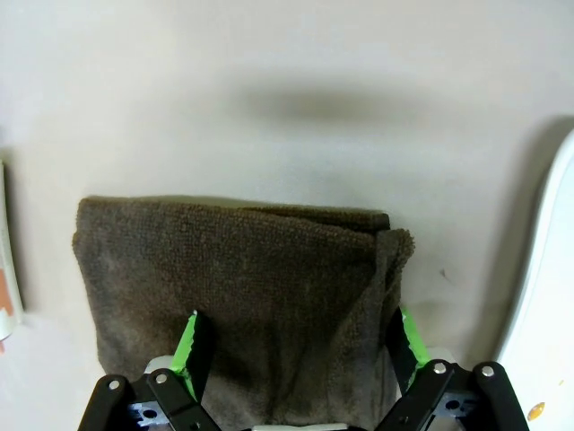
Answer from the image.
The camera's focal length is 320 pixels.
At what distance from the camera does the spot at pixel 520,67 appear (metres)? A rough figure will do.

The camera is 0.11 m from the spot at pixel 520,67.

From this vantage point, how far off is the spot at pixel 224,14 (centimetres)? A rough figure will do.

Its depth is about 12 cm.

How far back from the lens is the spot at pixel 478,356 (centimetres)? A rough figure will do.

Somewhere near 15 cm.

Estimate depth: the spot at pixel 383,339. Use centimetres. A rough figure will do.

Roughly 12 cm.

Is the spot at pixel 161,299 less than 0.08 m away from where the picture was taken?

No

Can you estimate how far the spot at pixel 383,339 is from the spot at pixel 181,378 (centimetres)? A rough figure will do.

Estimated: 8 cm.

